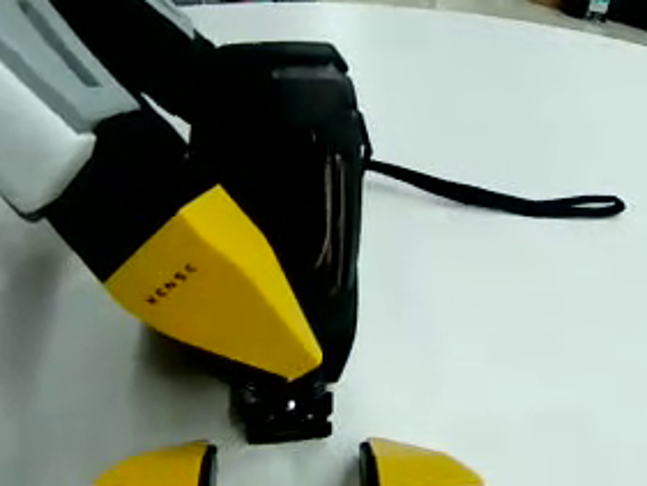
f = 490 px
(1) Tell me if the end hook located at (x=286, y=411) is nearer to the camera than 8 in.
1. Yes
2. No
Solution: 1. Yes
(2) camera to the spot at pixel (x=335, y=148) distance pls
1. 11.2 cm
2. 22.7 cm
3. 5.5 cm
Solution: 1. 11.2 cm
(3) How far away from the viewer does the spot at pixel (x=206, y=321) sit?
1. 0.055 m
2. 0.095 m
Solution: 2. 0.095 m
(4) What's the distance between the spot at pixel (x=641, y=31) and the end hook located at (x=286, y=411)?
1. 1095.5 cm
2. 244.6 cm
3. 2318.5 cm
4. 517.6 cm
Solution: 4. 517.6 cm
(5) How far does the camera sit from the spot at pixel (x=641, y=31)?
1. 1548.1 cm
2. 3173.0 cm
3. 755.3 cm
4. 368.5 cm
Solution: 4. 368.5 cm
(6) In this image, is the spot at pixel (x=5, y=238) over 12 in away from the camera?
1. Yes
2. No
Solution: 2. No
